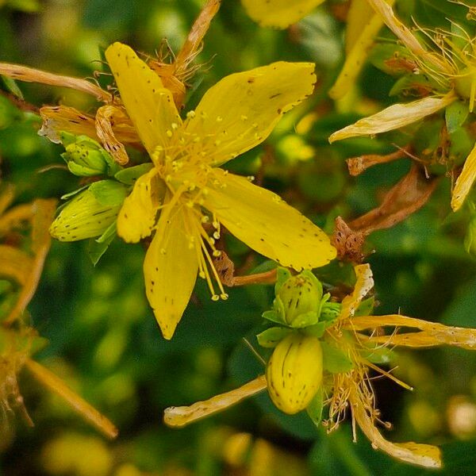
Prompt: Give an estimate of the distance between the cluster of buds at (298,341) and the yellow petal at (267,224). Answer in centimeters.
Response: 1.0 centimeters

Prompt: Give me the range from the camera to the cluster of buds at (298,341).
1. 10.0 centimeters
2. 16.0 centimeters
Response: 1.

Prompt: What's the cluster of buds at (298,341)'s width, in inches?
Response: 0.3 inches

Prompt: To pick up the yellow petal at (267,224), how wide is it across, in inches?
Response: 0.2 inches

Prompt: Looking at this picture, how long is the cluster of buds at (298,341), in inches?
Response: 0.4 inches

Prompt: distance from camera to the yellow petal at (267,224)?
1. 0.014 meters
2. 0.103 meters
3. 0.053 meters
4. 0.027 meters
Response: 2.

